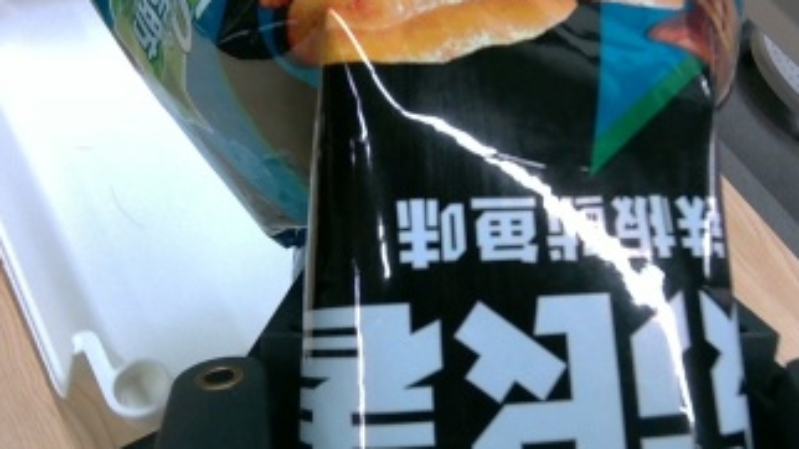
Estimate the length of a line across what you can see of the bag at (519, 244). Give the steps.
Physical span ≈ 4.9 cm
Endpoints: (311, 253), (725, 237)
Span in the image = √((725 − 311)² + (253 − 237)²) = 414 px
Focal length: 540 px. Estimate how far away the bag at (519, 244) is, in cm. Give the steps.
Distance = focal length × physical span / span in the image = 540 × 4.9 / 414 = 6.4 cm
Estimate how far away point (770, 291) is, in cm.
41.5
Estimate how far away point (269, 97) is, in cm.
8.0
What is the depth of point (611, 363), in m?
0.06
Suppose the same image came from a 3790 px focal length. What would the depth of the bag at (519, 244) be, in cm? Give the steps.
Distance = focal length × physical span / span in the image = 3790 × 4.9 / 414 = 44.9 cm
